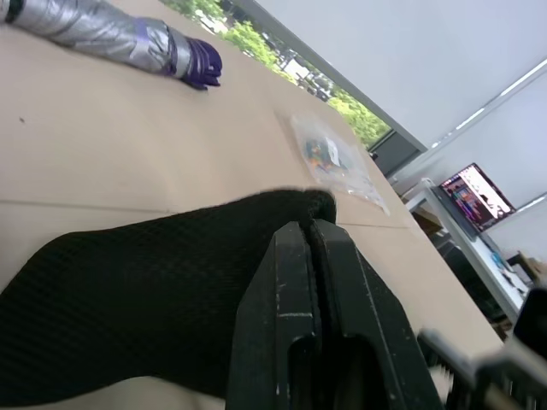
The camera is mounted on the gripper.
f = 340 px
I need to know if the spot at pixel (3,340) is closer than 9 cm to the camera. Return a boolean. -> False
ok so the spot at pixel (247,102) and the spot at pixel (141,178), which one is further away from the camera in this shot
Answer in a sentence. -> The spot at pixel (247,102), it's more distant.
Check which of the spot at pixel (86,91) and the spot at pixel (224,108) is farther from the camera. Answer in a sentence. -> The spot at pixel (224,108) sits farther back.
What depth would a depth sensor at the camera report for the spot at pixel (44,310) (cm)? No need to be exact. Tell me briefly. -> 13 cm.
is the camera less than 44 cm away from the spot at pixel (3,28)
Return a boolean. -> True
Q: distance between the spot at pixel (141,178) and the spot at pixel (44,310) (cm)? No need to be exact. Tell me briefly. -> approx 13 cm
